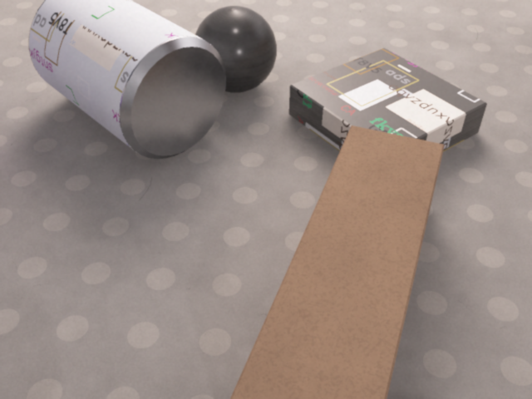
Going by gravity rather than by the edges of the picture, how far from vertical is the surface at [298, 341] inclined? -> 90°
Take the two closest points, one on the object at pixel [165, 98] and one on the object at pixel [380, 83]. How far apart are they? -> 43 millimetres
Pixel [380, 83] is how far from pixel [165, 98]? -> 140 millimetres
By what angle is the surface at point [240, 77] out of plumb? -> 11°
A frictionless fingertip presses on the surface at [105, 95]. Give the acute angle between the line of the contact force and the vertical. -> 72°
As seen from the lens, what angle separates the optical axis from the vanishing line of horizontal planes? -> 42°
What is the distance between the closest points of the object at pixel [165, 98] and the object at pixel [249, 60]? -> 9 millimetres
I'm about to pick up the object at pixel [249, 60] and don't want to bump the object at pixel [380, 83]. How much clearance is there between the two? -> 23 millimetres
